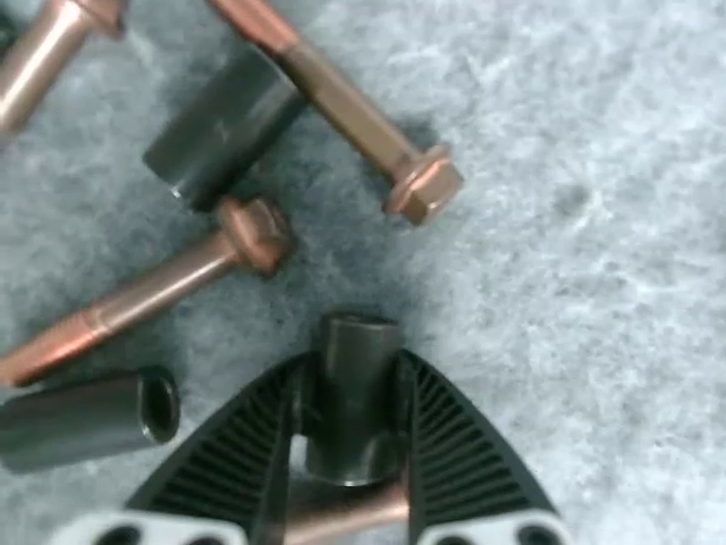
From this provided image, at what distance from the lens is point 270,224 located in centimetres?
11.0

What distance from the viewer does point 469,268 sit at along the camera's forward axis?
0.394ft

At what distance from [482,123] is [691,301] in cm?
6.3

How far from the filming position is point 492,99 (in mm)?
117

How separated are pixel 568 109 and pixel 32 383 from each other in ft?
0.465

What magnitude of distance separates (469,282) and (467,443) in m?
0.039

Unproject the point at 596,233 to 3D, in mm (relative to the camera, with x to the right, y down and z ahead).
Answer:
(50, -9, 118)

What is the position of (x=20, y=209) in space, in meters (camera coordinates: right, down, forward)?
(-0.084, -0.015, 0.120)

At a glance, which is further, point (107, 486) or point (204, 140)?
point (107, 486)

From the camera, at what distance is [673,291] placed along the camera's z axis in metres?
0.118

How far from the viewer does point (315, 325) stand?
0.404 ft

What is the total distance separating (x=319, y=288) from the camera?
122mm

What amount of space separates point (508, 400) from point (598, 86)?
0.246 ft

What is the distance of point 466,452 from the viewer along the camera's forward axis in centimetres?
9.3

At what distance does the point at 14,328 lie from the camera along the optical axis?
0.407 ft

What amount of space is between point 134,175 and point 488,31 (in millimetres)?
88

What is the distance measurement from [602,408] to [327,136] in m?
0.091

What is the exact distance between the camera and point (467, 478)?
8.8 centimetres

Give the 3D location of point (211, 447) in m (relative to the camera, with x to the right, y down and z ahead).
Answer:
(-0.029, 0.031, 0.091)
